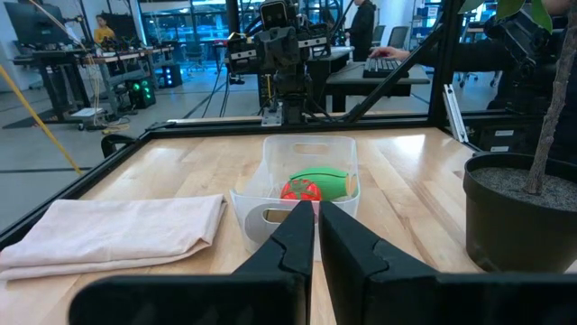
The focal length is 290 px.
**Estimate the camera's range to the surface at [382, 208].**
about 0.408 m

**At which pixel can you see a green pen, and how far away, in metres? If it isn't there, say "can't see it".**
can't see it

**What distance separates the tub at pixel [271, 209] from the camera? If it isn't there, say "can't see it".**
about 0.299 m

